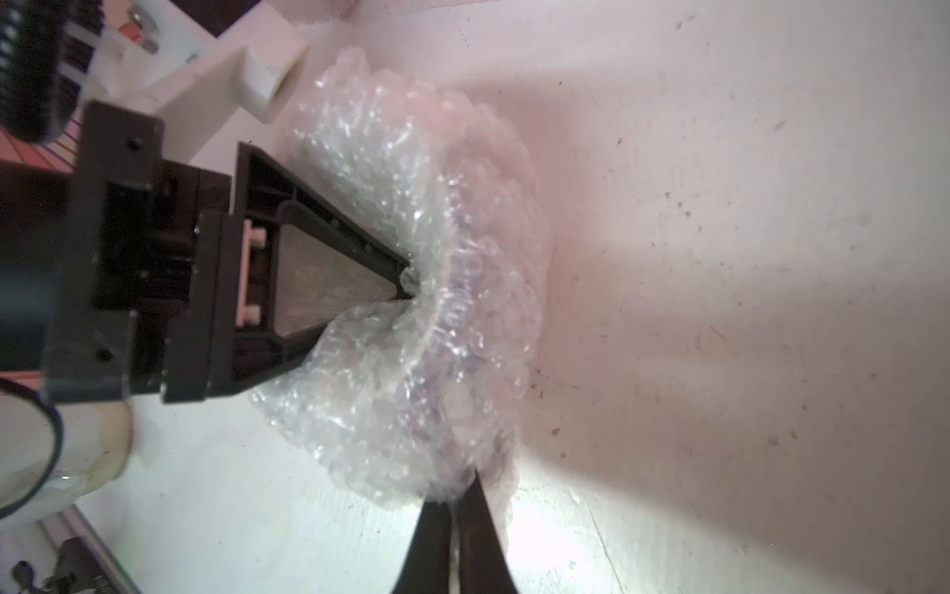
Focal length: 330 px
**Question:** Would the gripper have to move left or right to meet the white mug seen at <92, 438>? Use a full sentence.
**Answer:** Relative to my fingers, the white mug seen at <92, 438> is on my left.

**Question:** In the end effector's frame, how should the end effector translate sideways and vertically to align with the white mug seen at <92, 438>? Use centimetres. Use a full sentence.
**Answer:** The in-plane displacement from the gripper axis to the white mug seen at <92, 438> amounts to 31.3 cm to the left and 13.7 cm down.

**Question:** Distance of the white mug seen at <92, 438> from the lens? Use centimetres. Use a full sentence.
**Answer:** Measured from the camera, the white mug seen at <92, 438> is 28.0 cm away.

